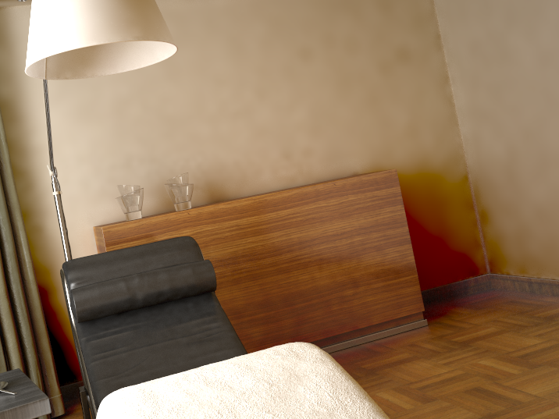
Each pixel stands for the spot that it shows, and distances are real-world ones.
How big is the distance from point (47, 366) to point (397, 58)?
9.21ft

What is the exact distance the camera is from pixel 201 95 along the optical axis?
157 inches

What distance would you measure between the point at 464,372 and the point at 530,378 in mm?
294

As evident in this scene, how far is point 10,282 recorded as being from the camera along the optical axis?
330cm

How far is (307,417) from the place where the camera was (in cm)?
162

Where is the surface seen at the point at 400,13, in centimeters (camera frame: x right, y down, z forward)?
(79, -128, 449)

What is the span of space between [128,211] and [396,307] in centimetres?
157

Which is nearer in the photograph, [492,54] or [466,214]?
[492,54]

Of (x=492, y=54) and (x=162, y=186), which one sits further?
(x=492, y=54)

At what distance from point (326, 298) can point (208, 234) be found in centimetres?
74

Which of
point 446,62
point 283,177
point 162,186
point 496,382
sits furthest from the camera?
point 446,62

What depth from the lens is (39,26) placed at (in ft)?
6.01

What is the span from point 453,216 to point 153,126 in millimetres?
2042

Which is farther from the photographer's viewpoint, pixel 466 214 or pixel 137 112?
pixel 466 214

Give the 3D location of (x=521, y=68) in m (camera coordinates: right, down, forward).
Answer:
(1.38, -0.81, 4.00)

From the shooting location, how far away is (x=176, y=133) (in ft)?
12.9

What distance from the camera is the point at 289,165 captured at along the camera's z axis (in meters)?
4.18

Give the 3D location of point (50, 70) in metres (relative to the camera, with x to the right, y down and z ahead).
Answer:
(-0.72, -0.43, 2.09)

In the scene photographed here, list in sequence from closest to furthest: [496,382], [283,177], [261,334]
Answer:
[496,382], [261,334], [283,177]

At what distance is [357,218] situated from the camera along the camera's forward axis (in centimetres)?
384

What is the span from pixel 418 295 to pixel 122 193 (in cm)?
174

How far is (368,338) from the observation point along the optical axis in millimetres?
3861

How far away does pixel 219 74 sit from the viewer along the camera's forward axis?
159 inches
